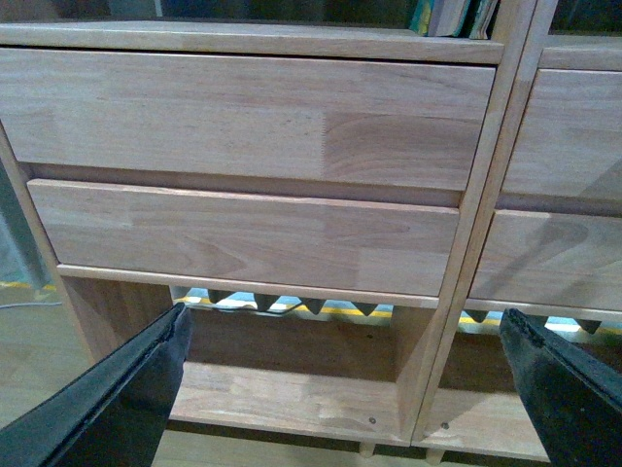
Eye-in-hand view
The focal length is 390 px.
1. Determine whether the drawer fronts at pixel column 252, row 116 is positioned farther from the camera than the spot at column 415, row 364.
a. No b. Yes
a.
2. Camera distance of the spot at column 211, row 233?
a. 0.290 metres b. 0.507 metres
b.
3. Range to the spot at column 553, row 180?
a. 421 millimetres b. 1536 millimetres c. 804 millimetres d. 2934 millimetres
a.
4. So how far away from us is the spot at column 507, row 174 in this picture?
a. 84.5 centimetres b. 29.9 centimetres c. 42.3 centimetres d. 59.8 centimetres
c.
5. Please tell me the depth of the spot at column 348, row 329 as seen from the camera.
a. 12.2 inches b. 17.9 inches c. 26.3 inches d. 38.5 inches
d.
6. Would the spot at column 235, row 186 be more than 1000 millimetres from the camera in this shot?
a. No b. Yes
a.
